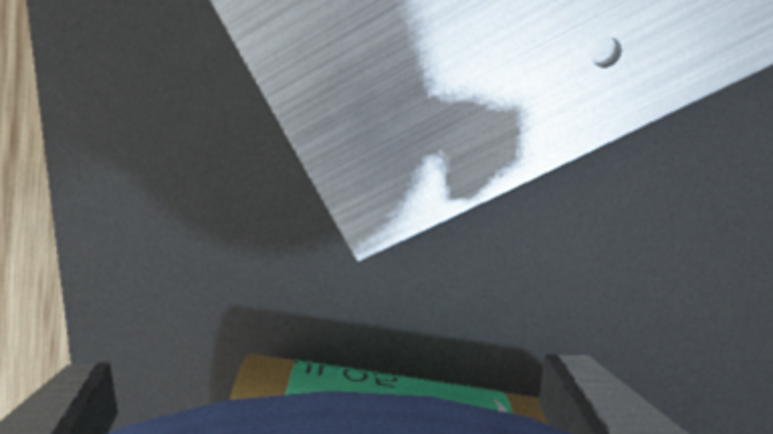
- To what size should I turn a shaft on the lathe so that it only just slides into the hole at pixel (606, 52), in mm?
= 8
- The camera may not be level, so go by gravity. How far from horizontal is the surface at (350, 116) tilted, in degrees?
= 0
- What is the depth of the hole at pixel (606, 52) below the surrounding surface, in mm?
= 5
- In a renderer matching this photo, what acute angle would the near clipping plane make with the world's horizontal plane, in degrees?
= 18
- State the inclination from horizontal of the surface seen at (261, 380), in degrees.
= 82
